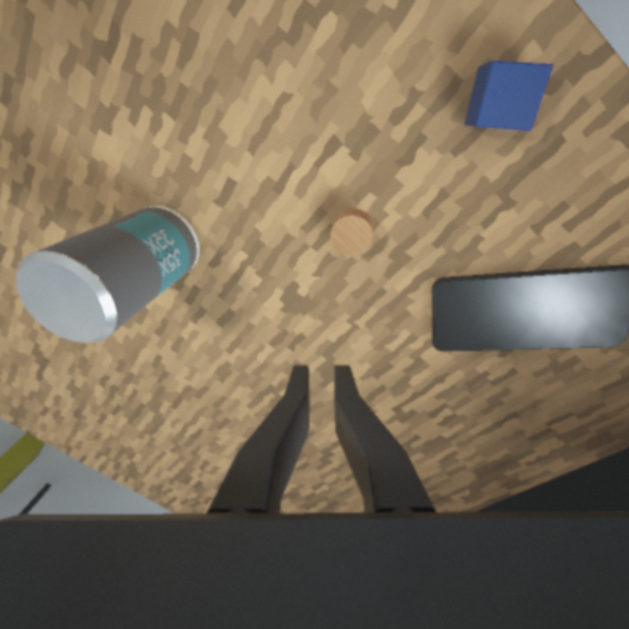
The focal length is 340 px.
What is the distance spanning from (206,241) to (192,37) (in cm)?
15.0

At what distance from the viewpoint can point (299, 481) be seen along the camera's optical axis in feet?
1.57

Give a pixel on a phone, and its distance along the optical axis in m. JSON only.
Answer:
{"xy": [535, 308], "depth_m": 0.281}

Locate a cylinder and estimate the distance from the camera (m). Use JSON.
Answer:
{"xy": [352, 232], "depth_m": 0.258}

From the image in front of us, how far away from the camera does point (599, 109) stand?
8.33 inches

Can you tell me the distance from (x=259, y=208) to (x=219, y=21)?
125 millimetres

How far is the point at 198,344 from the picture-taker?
1.235 ft

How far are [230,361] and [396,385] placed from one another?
0.18m

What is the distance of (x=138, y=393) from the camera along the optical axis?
438 millimetres

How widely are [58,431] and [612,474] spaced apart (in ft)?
2.62

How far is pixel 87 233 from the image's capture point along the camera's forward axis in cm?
22.7

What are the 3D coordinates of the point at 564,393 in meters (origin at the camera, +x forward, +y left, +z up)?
(0.329, -0.244, -0.077)

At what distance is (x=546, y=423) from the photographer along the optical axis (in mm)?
352

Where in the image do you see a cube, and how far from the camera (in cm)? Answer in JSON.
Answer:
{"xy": [506, 94], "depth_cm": 19.0}

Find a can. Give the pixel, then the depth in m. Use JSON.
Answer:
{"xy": [106, 273], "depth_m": 0.209}

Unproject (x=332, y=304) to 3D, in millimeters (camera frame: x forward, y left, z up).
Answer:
(321, -16, 10)

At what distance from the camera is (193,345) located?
379 millimetres

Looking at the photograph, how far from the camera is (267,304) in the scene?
0.33m
